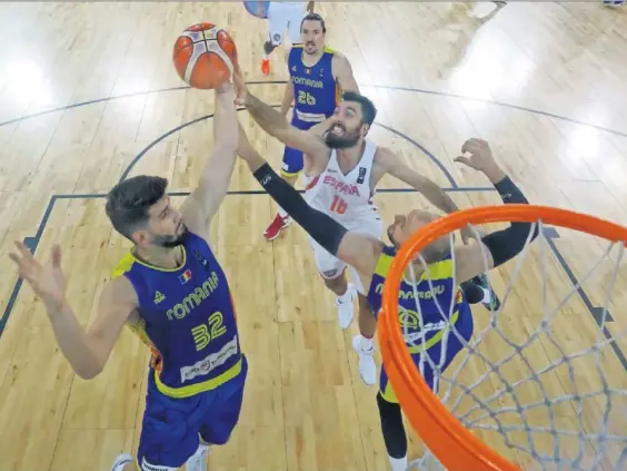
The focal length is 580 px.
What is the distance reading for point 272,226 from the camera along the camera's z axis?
521 centimetres

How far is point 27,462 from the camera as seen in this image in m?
3.46

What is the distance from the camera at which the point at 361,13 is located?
1032 cm

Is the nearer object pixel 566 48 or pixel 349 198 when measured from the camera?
pixel 349 198

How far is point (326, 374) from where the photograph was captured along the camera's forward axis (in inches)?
160

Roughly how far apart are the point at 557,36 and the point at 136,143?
7.12 meters

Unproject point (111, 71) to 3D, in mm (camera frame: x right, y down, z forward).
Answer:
(-2824, -2287, 8096)

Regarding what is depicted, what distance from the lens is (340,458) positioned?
3.55m

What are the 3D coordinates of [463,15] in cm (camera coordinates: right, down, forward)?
(267, -393, 1035)

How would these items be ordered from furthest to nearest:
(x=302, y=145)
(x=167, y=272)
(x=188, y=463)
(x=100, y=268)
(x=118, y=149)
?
(x=118, y=149) → (x=100, y=268) → (x=302, y=145) → (x=188, y=463) → (x=167, y=272)

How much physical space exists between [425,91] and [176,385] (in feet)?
20.2

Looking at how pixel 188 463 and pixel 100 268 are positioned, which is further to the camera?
pixel 100 268

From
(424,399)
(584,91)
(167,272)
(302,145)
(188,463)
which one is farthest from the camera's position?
(584,91)

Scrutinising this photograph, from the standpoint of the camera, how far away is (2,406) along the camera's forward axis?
3762 mm

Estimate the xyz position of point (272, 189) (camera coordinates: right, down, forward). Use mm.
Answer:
(-207, -233, 2957)

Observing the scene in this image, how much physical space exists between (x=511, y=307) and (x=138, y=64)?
632cm

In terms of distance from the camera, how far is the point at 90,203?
18.2 feet

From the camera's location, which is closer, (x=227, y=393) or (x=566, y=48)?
(x=227, y=393)

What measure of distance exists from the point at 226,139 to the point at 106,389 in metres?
2.07

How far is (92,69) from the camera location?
810 cm

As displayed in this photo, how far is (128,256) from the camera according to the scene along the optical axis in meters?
2.45

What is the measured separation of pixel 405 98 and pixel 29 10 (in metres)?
6.94

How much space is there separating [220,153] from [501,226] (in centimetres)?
330
